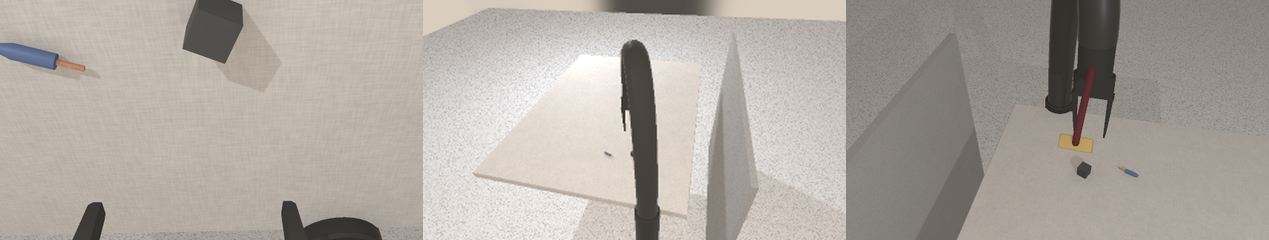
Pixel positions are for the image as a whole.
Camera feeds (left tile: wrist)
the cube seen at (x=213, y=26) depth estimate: 21.2 cm
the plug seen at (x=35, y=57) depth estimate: 24.9 cm
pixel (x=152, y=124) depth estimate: 29.7 cm
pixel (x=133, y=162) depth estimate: 32.6 cm
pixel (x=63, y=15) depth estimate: 24.0 cm
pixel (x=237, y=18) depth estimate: 21.5 cm
